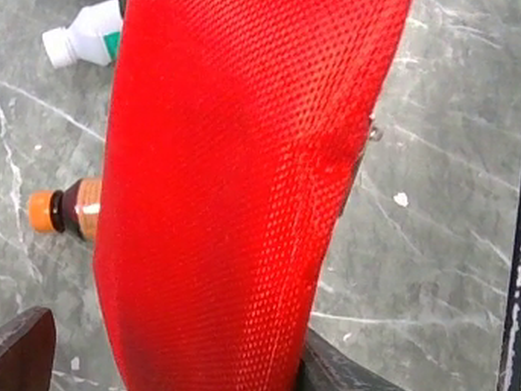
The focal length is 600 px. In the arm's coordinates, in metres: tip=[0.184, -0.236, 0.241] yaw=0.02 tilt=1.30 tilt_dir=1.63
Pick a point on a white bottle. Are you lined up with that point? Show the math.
White bottle: pixel (90, 38)
Where the gripper would land if lowered straight down: (190, 330)
Gap right in the image: about -0.110 m
Gap up in the image: about 0.293 m
Image right, in the arm's axes = (cos(yaw), sin(yaw)) = (cos(0.02), sin(0.02)) = (1.000, 0.020)
Image up, in the arm's axes = (-sin(yaw), cos(yaw)) = (-0.020, 1.000)
Move = gap right * image right + gap up * image up = -0.110 * (1.000, 0.020) + 0.293 * (-0.020, 1.000) = (-0.116, 0.291) m
Goal = tip + move = (0.184, -0.236) + (-0.116, 0.291) = (0.068, 0.055) m
Length of the move = sqrt((-0.116)^2 + 0.291^2) = 0.313 m
Lined up (within 0.02 m)? 0.313 >= 0.02, so no
